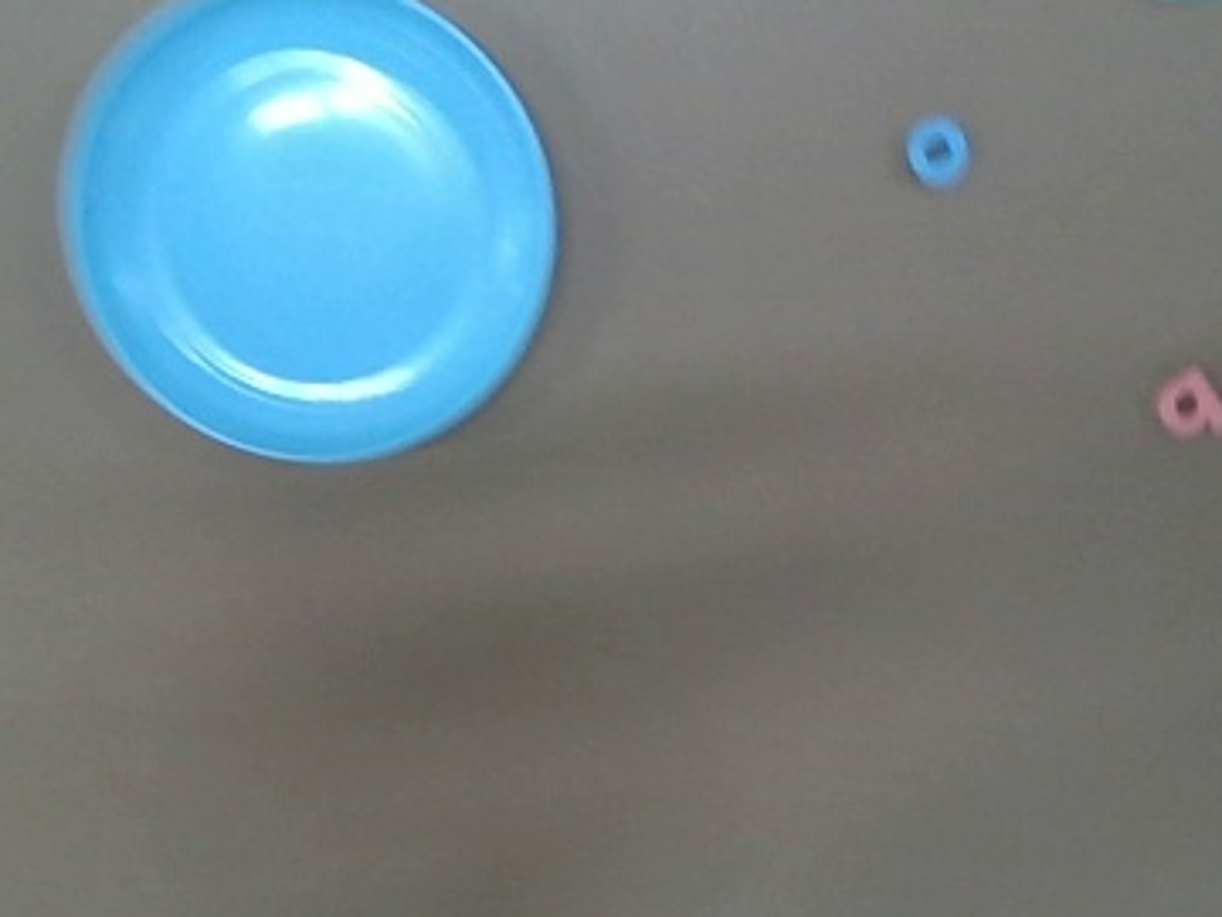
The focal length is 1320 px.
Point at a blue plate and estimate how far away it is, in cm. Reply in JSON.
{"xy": [310, 212], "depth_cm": 55.2}
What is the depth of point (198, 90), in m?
0.537
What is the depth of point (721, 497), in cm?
59.2
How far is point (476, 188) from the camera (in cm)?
54.8
